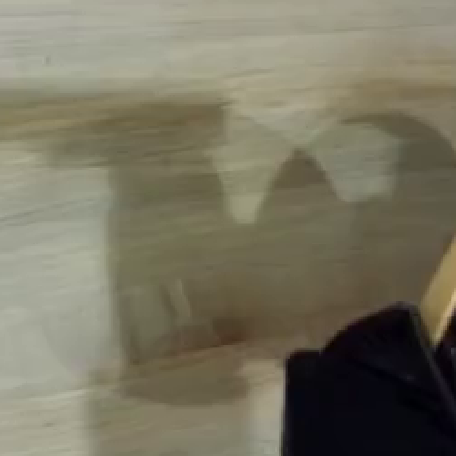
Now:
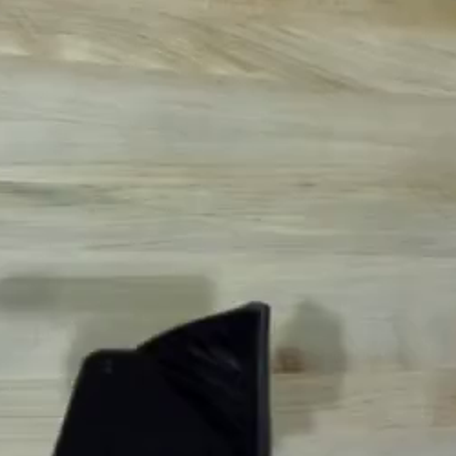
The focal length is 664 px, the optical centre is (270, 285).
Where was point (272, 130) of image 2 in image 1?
[167, 34]
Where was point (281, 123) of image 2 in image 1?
[178, 22]
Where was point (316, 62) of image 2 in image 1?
out of view
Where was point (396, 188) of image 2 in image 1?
[341, 91]
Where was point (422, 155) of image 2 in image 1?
[371, 40]
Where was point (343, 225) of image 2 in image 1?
[277, 150]
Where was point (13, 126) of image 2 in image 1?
out of view
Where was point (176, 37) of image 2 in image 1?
out of view
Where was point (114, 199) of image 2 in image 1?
out of view
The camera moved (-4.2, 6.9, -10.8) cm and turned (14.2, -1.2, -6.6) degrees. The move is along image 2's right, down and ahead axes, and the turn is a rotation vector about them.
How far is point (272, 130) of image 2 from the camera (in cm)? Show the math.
Match in image 1: (167, 34)
Lens distortion: small
Without the rotation = (167, 34) rotated by (-14.2, 1.2, 6.6) degrees = (206, 201)
Parallax in y = 201 - 130 = 71 px
Pixels from centre = 201 - 285 = -84 px
Depth = (focal length * move down - pixels from centre * move ahead) / parallax = (664 * 6.9 - (-84) * (-10.8)) / 71 = (4581.6 - 907.2) / 71 = 3674.4 / 71 = 51.8 cm
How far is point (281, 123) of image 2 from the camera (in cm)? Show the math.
Match in image 1: (178, 22)
Lens distortion: small
Without the rotation = (178, 22) rotated by (-14.2, 1.2, 6.6) degrees = (217, 191)
Parallax in y = 191 - 123 = 68 px
Pixels from centre = 191 - 285 = -94 px
Depth = (focal length * move down - pixels from centre * move ahead) / parallax = (664 * 6.9 - (-94) * (-10.8)) / 68 = (4581.6 - 1015.2) / 68 = 3566.4 / 68 = 52.4 cm
